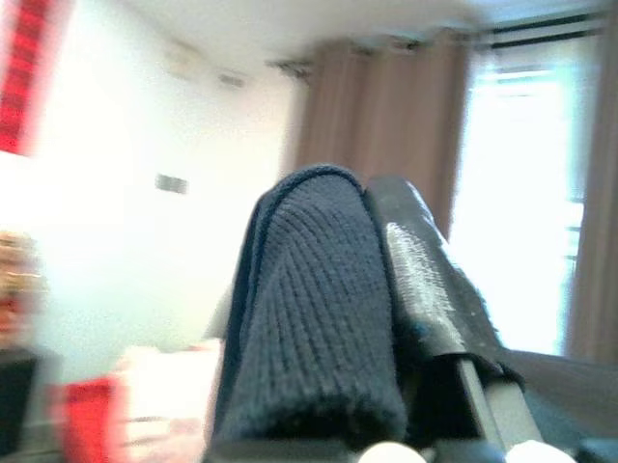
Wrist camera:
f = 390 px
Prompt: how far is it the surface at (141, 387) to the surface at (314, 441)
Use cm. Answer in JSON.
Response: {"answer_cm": 94.3}

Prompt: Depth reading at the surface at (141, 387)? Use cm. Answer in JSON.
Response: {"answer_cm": 86.7}

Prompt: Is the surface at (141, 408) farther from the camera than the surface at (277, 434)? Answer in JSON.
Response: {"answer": true}

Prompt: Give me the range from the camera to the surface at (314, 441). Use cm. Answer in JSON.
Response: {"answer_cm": 6.2}

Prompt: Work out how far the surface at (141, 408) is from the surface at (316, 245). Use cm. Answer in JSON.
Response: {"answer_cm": 95.9}

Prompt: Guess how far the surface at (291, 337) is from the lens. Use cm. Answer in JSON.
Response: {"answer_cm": 7.0}

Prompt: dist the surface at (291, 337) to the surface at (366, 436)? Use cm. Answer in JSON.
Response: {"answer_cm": 2.0}

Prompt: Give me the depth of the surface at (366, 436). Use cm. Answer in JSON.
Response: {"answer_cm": 6.5}

